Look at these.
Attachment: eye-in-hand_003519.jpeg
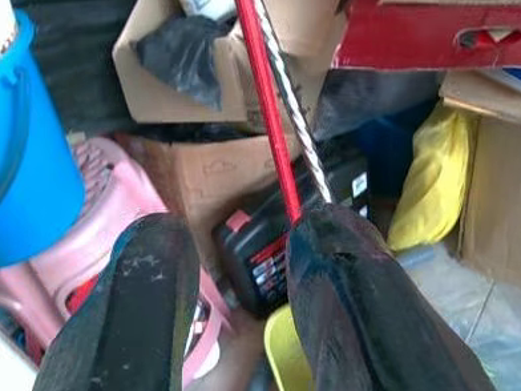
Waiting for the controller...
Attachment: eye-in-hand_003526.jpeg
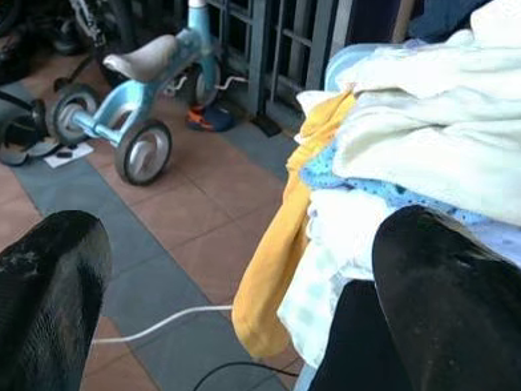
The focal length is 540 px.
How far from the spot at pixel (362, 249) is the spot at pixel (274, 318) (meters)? approx. 0.215 m
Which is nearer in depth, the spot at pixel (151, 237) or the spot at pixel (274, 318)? the spot at pixel (274, 318)
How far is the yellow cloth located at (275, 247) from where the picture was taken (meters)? approx. 0.459 m
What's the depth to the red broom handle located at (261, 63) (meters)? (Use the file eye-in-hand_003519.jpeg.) approx. 0.659 m
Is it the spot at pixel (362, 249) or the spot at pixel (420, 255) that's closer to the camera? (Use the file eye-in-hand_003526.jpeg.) the spot at pixel (420, 255)
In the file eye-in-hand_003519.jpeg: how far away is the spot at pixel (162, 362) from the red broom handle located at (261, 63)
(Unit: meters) approx. 0.624 m
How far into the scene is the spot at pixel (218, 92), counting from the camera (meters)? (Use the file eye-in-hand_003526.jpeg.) approx. 1.624 m
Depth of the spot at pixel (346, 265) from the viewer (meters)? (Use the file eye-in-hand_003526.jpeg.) approx. 0.334 m
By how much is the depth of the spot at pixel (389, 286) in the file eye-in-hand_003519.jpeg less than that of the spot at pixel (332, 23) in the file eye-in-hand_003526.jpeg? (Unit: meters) 1.260 m
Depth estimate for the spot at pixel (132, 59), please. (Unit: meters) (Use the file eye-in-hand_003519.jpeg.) approx. 0.823 m
